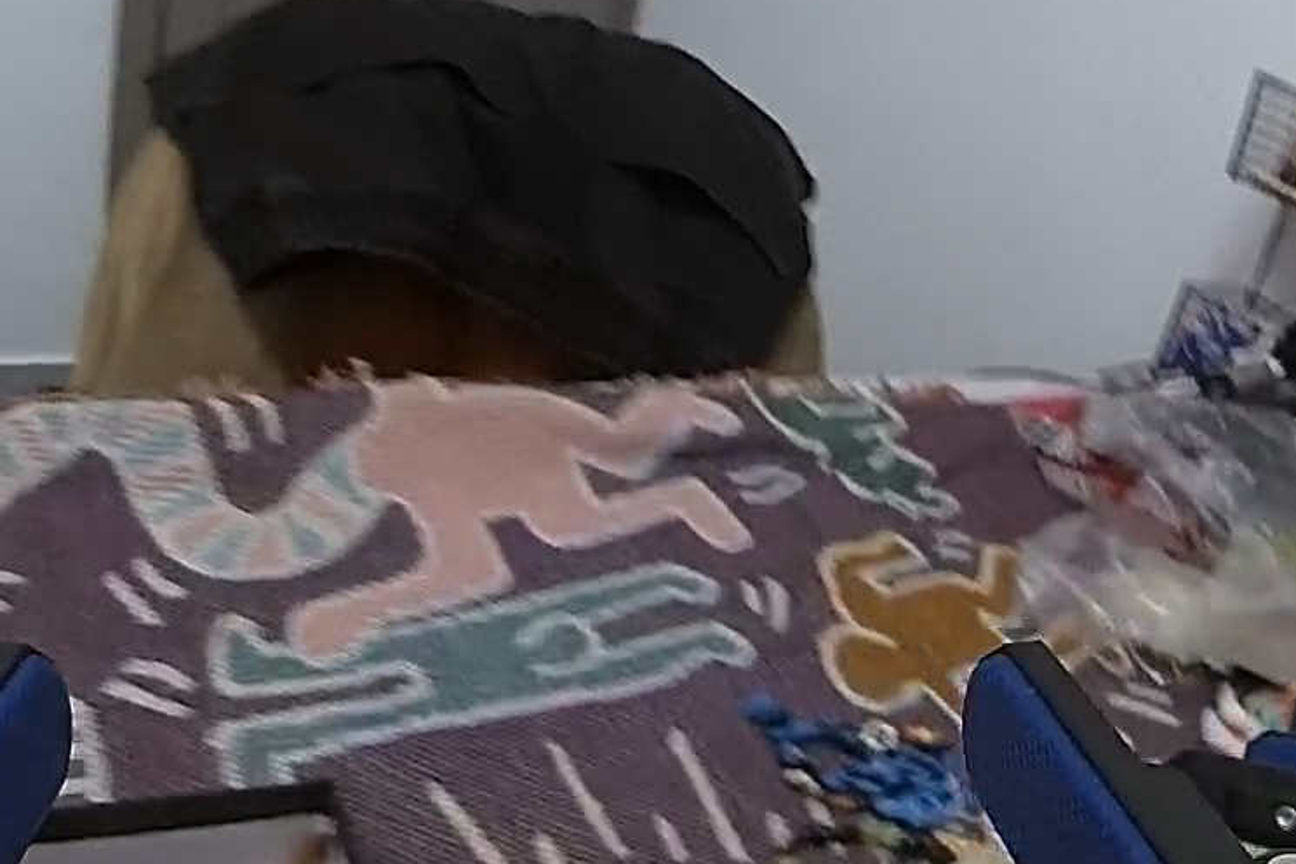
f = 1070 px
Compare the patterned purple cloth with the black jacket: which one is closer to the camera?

The patterned purple cloth.

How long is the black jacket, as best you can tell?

19.0 inches.

